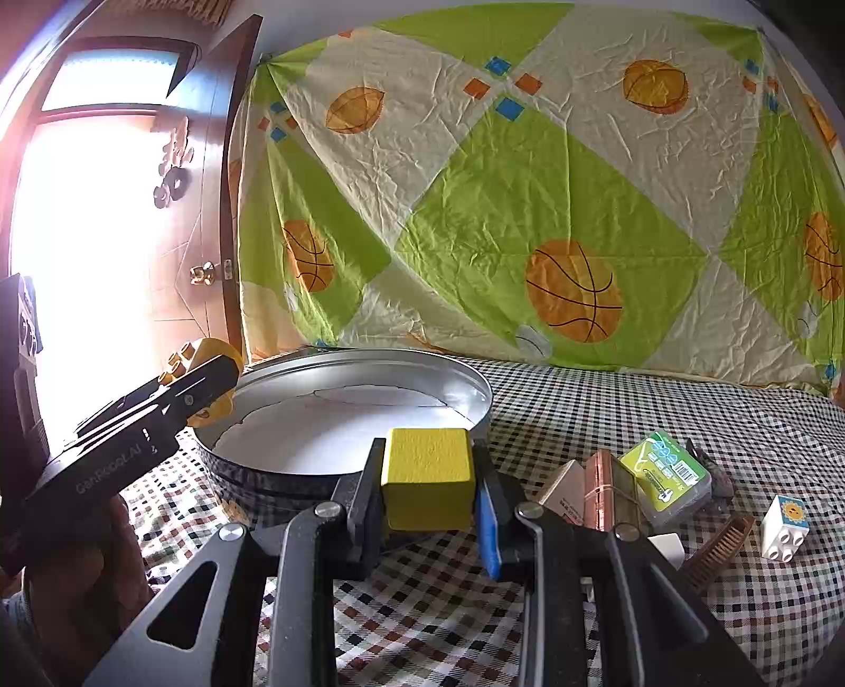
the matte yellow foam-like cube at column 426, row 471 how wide I'd put it at 1.1 inches.
